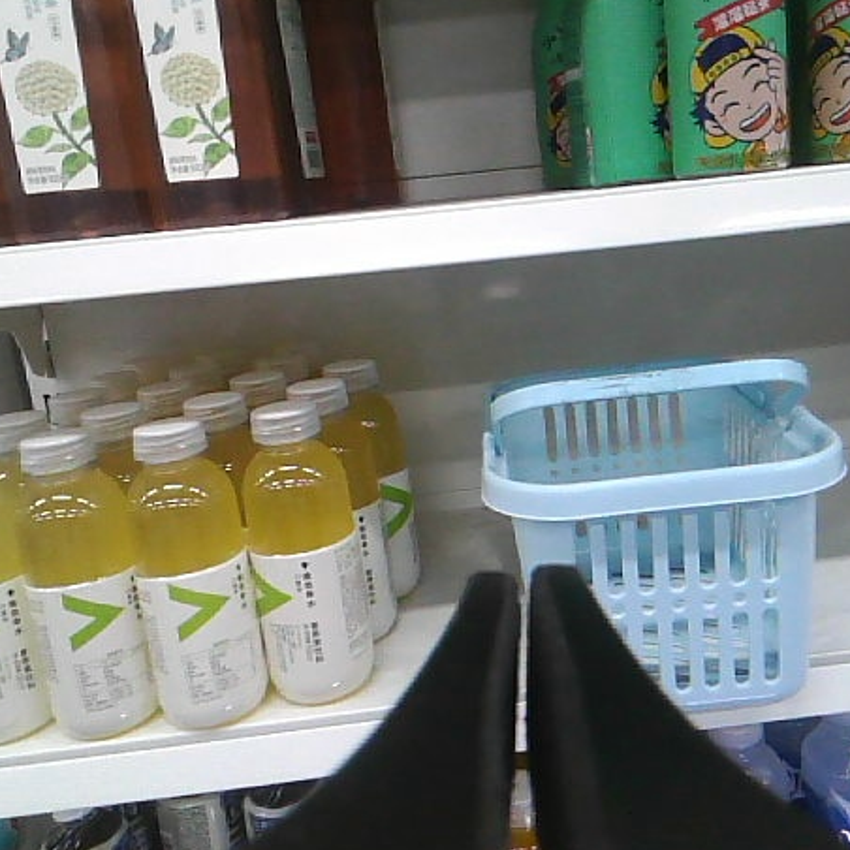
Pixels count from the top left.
Horizontally, the basket at (662, 482) is offset from the gripper to the right.
Counting only the direction the gripper points, the basket at (662, 482) is ahead of the jaw tips by 31.9 centimetres.
